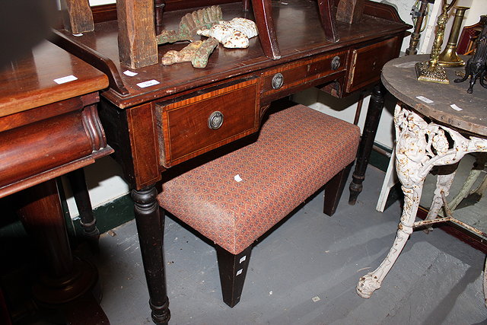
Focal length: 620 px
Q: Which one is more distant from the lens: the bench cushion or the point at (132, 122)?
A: the bench cushion
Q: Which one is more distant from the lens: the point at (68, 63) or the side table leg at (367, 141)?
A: the side table leg at (367, 141)
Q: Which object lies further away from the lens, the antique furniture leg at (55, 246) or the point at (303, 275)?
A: the point at (303, 275)
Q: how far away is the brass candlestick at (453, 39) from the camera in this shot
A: approx. 7.5 ft
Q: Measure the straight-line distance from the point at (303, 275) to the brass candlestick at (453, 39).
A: approx. 3.6 ft
